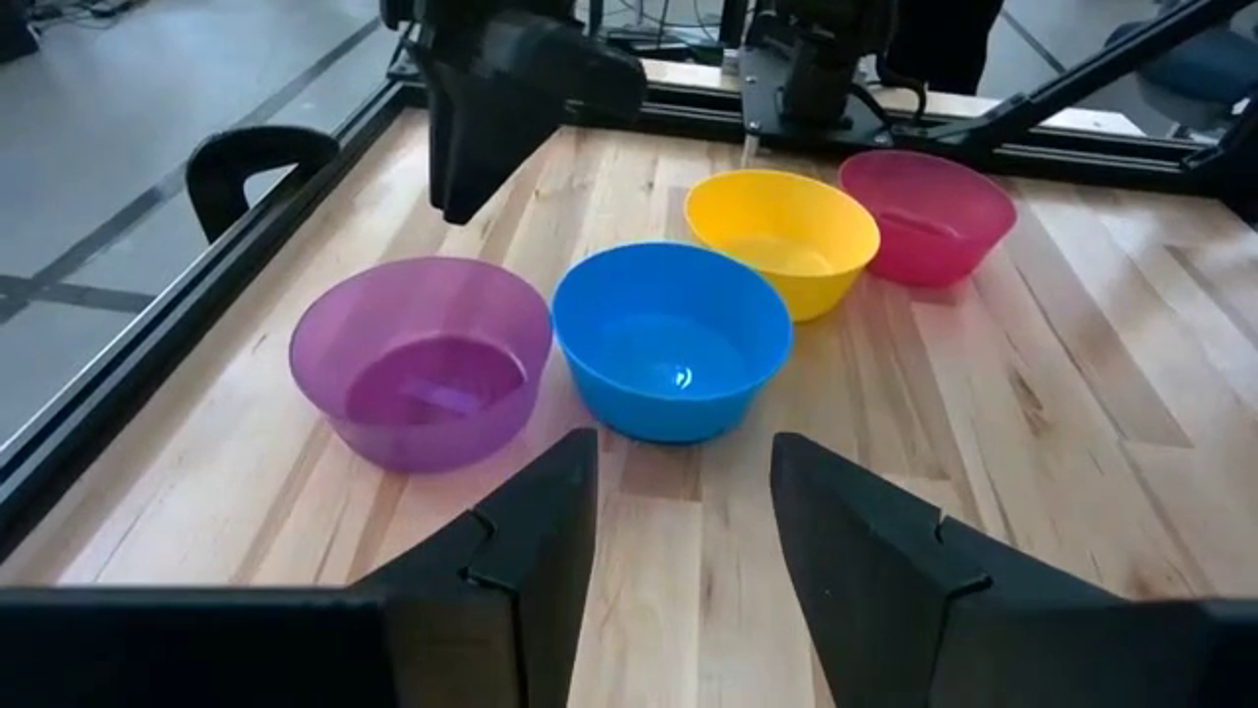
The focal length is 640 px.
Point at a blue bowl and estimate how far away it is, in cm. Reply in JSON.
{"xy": [671, 315], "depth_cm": 37.5}
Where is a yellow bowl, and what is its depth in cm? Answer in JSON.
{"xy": [771, 217], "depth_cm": 44.8}
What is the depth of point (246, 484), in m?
0.29
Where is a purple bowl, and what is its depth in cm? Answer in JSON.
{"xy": [421, 341], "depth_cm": 35.6}
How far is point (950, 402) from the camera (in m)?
0.36
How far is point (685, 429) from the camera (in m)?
0.31
